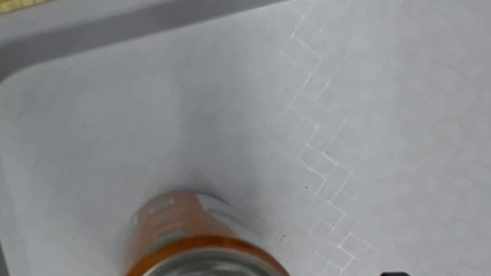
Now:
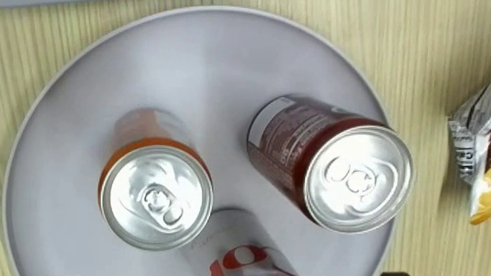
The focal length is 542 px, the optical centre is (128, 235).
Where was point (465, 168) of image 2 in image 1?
out of view
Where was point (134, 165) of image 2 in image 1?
moved
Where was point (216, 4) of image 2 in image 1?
out of view
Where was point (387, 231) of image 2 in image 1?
out of view
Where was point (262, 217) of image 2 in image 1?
out of view
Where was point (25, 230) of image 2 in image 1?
out of view
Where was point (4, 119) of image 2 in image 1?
out of view
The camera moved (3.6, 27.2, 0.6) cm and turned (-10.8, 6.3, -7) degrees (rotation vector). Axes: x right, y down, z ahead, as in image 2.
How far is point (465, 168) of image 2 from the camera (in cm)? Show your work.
In image 1: out of view, so can't triangulate
Depth ≈ 35.9 cm
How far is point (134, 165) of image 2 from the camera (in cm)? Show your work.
In image 1: it moved, so can't triangulate
Depth ≈ 25.1 cm
